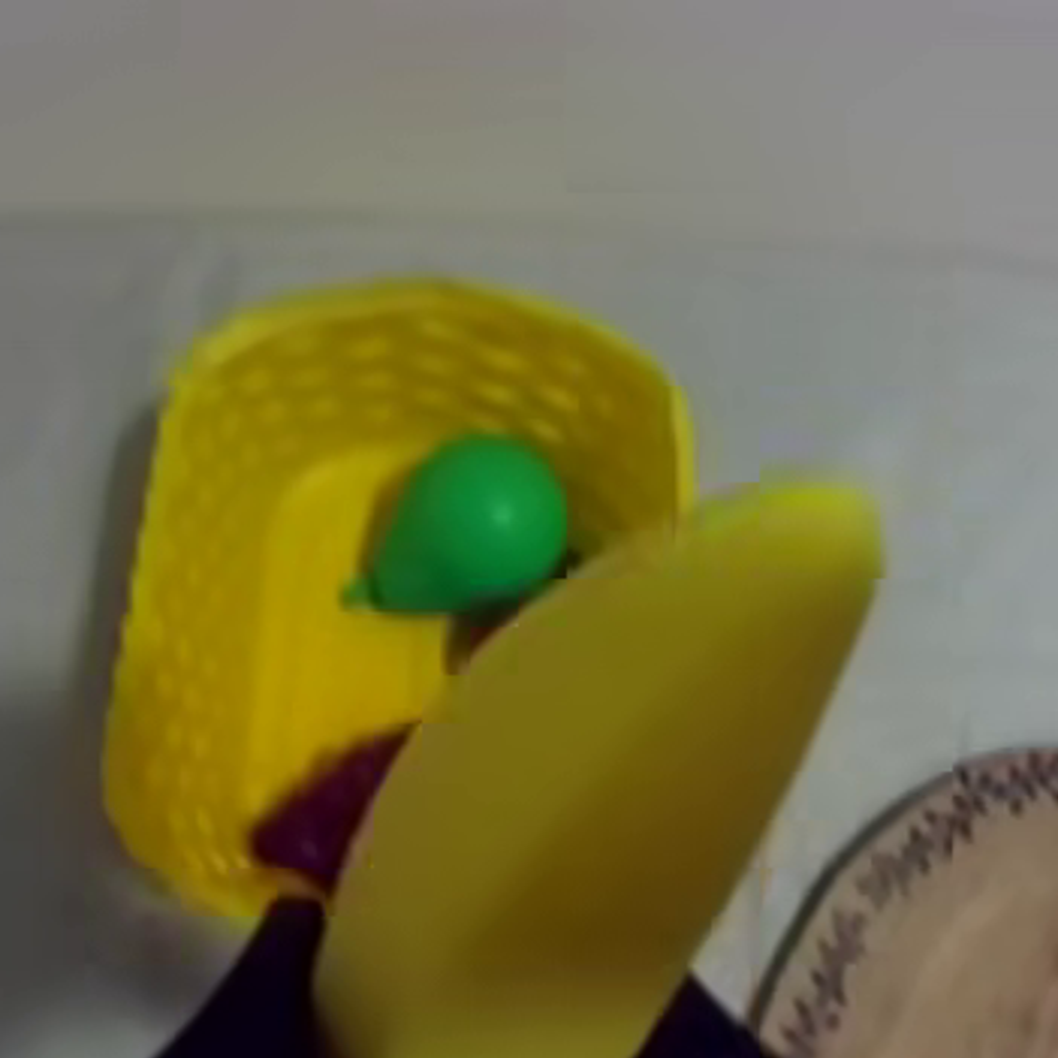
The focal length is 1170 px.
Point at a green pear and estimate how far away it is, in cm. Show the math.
Pixel: (471, 519)
Opposite edges: (381, 525), (565, 525)
Span in pixels = 565 - 381 = 184 px
Real span ≈ 7.7 cm
Depth = focal length * real span / span in pixels = 1170 * 7.7 / 184 = 49.0 cm
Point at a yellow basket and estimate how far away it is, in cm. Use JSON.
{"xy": [200, 649], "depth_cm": 45.9}
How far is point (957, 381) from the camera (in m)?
0.547
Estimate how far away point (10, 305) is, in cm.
57.6
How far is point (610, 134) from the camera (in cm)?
51.9
